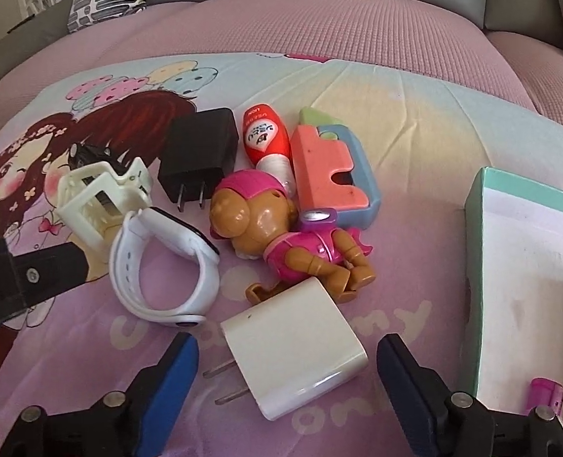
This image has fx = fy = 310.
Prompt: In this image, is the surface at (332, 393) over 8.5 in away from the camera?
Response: No.

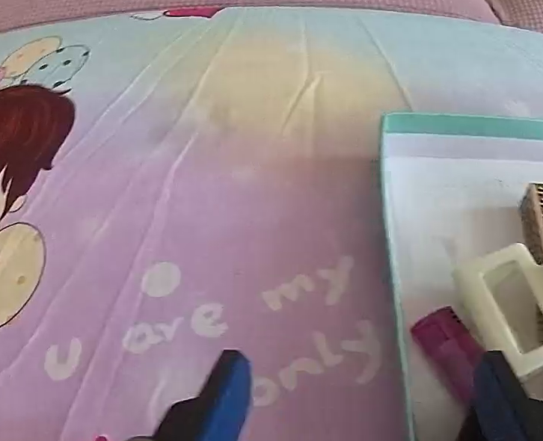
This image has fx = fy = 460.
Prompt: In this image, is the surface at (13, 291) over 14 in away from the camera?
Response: No.

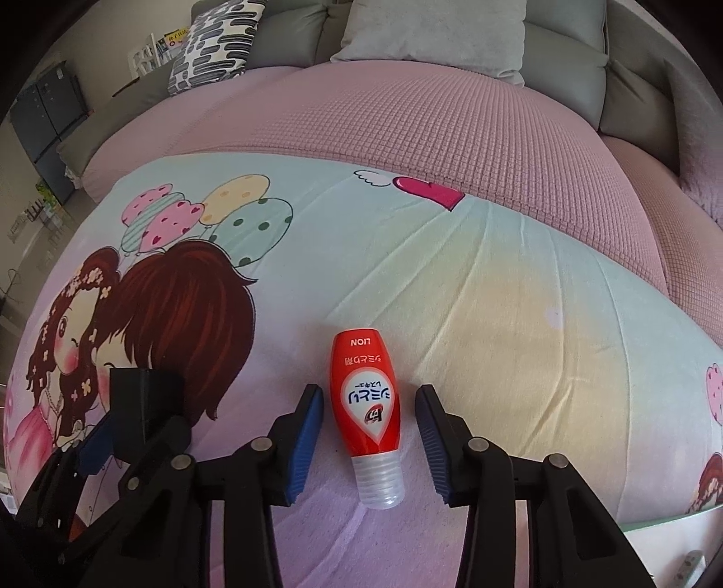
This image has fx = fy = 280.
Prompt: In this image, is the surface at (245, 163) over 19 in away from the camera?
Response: No.

